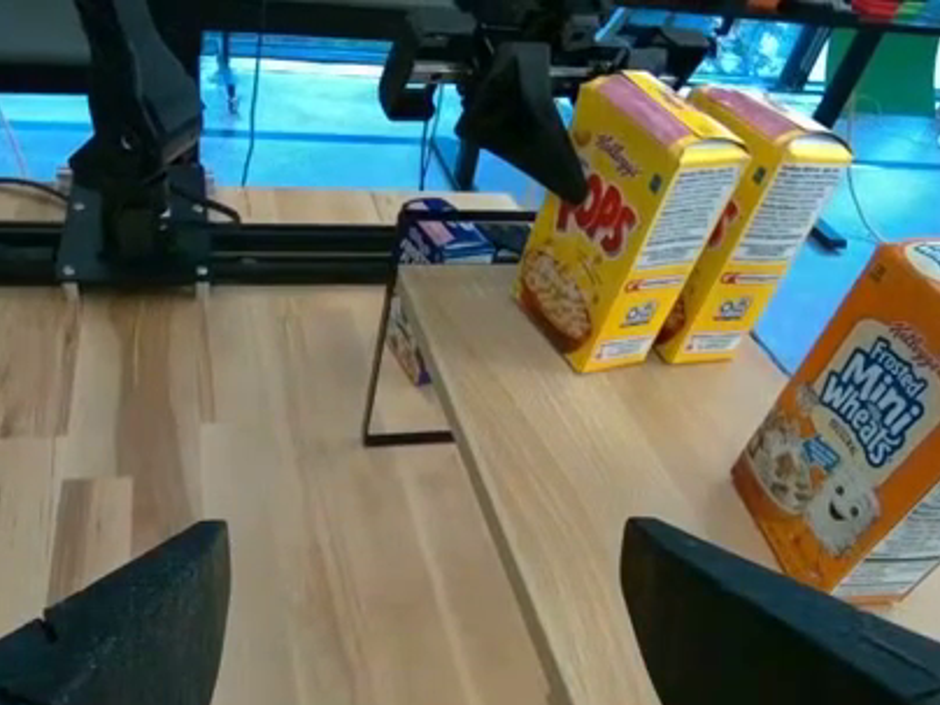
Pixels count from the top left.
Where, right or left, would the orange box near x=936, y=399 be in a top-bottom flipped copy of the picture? Right.
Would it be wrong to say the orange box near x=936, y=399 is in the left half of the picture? Yes.
